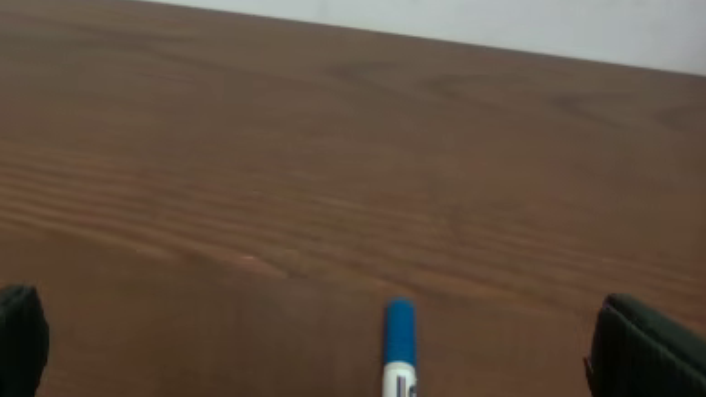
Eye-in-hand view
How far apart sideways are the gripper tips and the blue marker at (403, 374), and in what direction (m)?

0.039 to the right

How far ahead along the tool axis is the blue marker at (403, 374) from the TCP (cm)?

11.1

